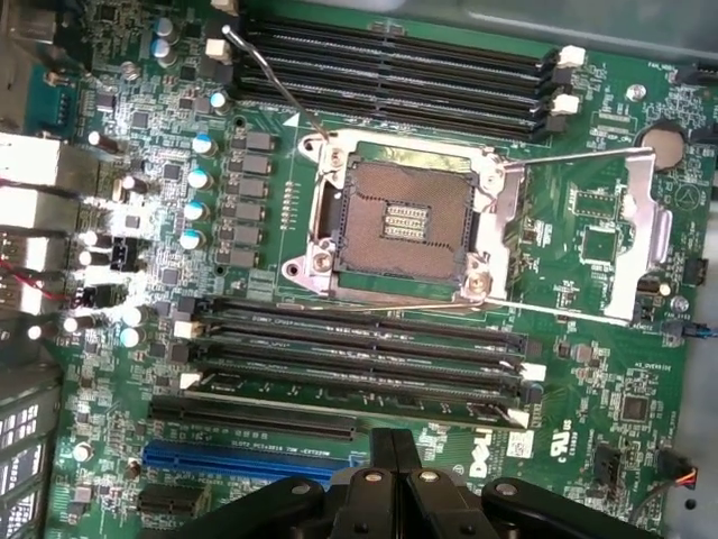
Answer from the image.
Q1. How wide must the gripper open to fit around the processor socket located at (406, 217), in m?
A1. about 0.058 meters

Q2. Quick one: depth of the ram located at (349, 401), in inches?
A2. about 7.2 inches

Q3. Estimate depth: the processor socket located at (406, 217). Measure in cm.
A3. about 20.3 centimeters

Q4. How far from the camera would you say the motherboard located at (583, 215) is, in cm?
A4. about 20.7 centimeters

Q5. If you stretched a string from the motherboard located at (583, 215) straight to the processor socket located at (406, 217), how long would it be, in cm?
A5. about 8.4 centimeters

